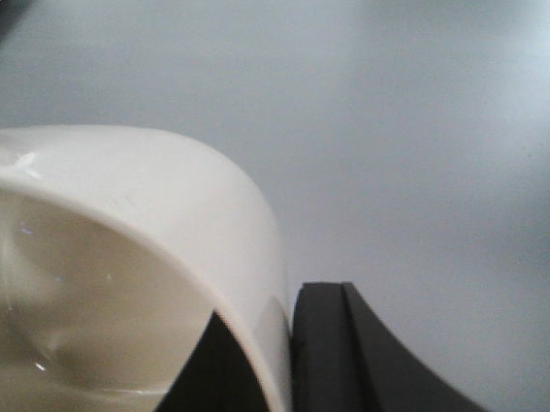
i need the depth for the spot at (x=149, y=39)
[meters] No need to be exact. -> It's about 1.85 meters away.
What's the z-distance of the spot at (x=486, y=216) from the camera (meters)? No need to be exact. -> That's 1.23 meters.
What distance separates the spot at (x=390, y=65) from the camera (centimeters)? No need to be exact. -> 160 centimeters, roughly.
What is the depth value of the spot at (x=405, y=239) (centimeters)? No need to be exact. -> The camera is 123 centimeters from the spot at (x=405, y=239).
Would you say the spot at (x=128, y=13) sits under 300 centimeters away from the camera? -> Yes
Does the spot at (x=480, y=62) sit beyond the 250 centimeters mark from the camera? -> No
